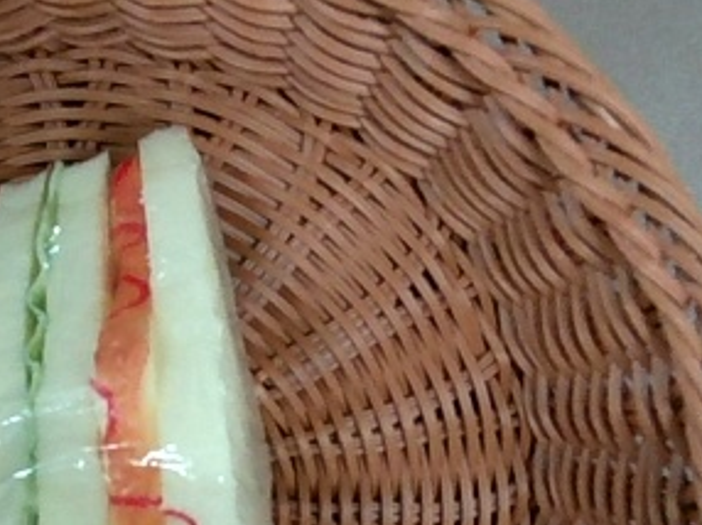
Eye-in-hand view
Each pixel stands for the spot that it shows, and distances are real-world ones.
The Euclidean distance from the spot at (52,509) to the spot at (695,482) measures five inches.
In camera coordinates, the spot at (308,141) has a depth of nine inches.
The real-world distance between the spot at (700,356) and the spot at (224,428) is approximately four inches.
Between the spot at (308,141) and the spot at (273,241), the distance is one inch.
Depth-wise, of the spot at (273,241) and the spot at (224,428), the nearer is the spot at (224,428).
Between the spot at (52,509) and the spot at (695,482), the object deeper in the scene is the spot at (695,482).
Of the spot at (700,356) and the spot at (96,30), the camera is closer to the spot at (700,356).
